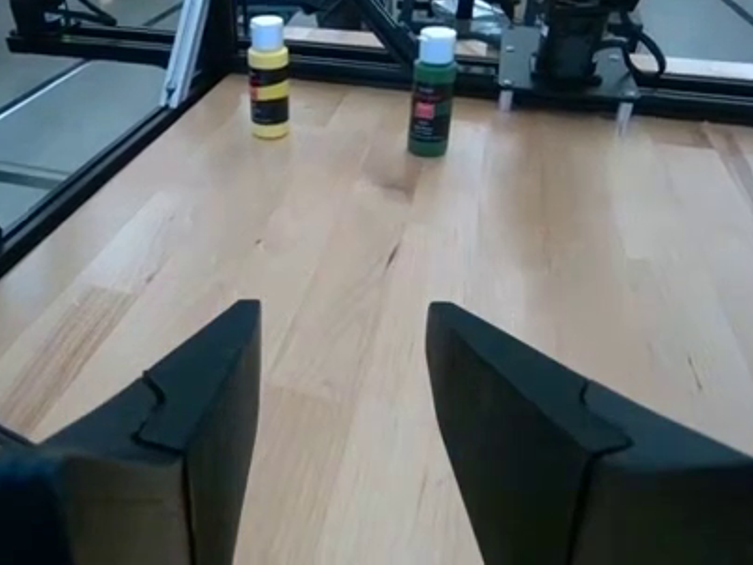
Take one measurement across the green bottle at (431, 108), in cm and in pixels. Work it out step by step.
Physical span ≈ 10.3 cm
Endpoints: (427, 156), (439, 26)
Span in the image = √((439 - 427)² + (156 - 26)²) = 131 px
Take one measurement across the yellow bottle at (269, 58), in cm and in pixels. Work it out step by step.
Physical span ≈ 10.1 cm
Endpoints: (269, 15), (269, 137)
Span in the image = 137 - 15 = 122 px
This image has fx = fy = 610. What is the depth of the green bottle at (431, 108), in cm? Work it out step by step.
Distance = focal length × physical span / span in the image = 610 × 10.3 / 131 = 48.0 cm
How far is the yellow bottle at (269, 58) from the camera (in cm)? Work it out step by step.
Distance = focal length × physical span / span in the image = 610 × 10.1 / 122 = 50.5 cm
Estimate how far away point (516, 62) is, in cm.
61.9
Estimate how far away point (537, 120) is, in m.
0.564
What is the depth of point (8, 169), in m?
2.211
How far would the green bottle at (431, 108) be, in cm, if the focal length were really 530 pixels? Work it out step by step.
Distance = focal length × physical span / span in the image = 530 × 10.3 / 131 = 41.7 cm
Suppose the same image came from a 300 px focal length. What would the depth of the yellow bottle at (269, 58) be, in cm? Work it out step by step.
Distance = focal length × physical span / span in the image = 300 × 10.1 / 122 = 24.8 cm
